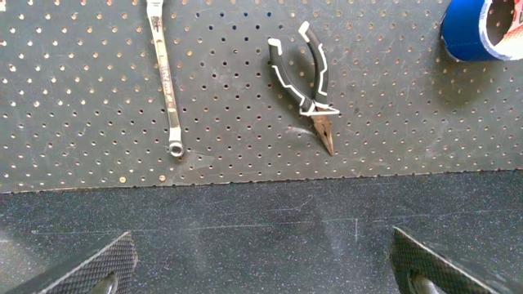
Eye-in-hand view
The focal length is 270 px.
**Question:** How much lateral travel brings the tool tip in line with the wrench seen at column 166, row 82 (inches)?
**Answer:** 4.6 in to the left

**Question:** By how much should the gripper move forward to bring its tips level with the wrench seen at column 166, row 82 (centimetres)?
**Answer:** ~22.4 cm

